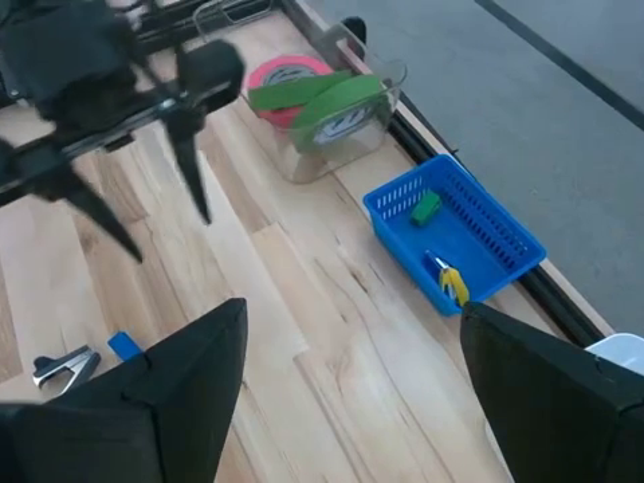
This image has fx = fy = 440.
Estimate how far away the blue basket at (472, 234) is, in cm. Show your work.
True span ≈ 15.6 cm
Edge pixels: (403, 174), (499, 289)
Span in pixels = √((499 − 403)² + (289 − 174)²) = 150 px
Depth = focal length × true span ÷ span in pixels = 440 × 15.6 ÷ 150 = 45.8 cm
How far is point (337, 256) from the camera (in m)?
0.483
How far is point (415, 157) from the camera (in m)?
0.542
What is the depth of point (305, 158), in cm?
51.8
